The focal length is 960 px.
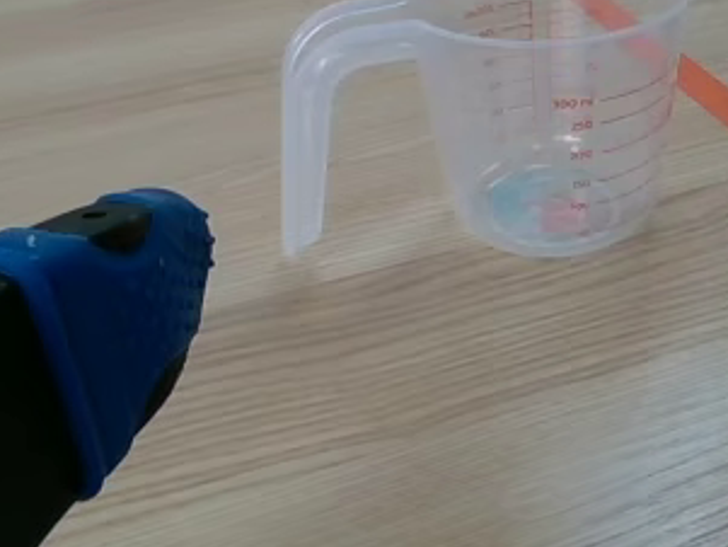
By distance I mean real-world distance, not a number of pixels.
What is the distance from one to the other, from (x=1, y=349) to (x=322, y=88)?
0.728 feet

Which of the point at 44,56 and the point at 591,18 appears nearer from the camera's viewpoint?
the point at 591,18

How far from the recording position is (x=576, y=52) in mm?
258

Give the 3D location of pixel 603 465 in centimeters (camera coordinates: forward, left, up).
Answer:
(25.0, -6.4, -5.2)

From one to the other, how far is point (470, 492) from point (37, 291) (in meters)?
0.180

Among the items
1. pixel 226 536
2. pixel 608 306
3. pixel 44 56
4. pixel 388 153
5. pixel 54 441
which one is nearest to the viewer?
pixel 54 441

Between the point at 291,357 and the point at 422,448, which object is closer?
the point at 422,448

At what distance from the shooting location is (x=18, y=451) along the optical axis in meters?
0.088

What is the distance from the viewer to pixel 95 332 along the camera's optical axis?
0.312 feet

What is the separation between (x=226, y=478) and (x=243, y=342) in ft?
0.182

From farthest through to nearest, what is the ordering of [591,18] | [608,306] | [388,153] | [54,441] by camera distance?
[388,153] → [591,18] → [608,306] → [54,441]

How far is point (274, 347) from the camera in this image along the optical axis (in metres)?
0.307

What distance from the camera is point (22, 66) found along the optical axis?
1.668 ft

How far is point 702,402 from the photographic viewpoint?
26.2 centimetres

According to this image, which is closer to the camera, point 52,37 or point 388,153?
point 388,153

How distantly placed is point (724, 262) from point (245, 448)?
0.167 meters

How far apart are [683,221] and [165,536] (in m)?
0.201

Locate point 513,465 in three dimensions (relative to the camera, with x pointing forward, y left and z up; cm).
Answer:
(25.4, -4.1, -5.2)

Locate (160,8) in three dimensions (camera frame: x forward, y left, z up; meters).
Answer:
(0.554, 0.113, 0.150)

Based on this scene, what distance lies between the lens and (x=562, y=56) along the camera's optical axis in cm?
25.9

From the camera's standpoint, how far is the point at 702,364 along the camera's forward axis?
274 millimetres

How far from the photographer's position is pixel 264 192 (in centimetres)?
38.2

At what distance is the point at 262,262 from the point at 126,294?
246mm
